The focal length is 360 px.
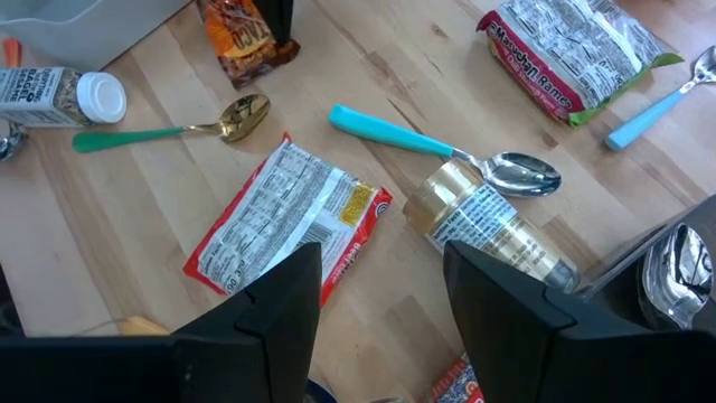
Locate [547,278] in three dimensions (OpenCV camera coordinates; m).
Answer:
(0.116, 0.048, 0.220)

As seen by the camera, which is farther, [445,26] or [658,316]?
[445,26]

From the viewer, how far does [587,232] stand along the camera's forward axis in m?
0.28

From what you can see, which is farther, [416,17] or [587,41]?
[416,17]

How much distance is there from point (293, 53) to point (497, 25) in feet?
0.62

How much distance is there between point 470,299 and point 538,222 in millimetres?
232

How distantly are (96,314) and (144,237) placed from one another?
70mm

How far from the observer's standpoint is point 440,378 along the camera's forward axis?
260mm

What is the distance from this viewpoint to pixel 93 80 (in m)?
0.32

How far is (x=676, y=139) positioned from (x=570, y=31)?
12.5 centimetres

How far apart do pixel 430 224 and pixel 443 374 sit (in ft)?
0.36

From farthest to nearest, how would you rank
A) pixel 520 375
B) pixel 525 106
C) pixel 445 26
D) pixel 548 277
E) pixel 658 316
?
pixel 445 26 → pixel 525 106 → pixel 658 316 → pixel 548 277 → pixel 520 375

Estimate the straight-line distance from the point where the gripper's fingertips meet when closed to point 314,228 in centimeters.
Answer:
16.7

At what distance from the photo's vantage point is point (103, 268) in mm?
307

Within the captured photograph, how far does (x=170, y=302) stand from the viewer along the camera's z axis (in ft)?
0.96

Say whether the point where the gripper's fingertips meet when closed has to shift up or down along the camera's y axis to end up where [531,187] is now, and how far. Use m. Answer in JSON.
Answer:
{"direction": "up", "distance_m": 0.027}

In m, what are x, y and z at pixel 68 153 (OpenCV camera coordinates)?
(-0.274, -0.043, 0.346)

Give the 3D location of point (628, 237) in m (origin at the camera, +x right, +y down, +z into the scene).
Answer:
(0.209, 0.030, 0.278)

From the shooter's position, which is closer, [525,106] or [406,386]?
[406,386]

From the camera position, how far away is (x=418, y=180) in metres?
0.31

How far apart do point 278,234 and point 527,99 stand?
0.24 meters

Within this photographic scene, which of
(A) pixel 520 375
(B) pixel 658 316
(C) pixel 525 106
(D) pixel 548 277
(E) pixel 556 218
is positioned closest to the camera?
(A) pixel 520 375

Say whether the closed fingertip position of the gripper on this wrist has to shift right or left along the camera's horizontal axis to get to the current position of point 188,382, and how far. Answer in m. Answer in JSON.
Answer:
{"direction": "left", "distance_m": 0.028}

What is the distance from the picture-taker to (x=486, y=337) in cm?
8.1

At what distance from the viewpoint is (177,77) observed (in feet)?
1.19

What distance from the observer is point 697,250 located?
22.3 cm

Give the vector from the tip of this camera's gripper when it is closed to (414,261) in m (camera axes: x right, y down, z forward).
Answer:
(0.036, 0.030, 0.178)
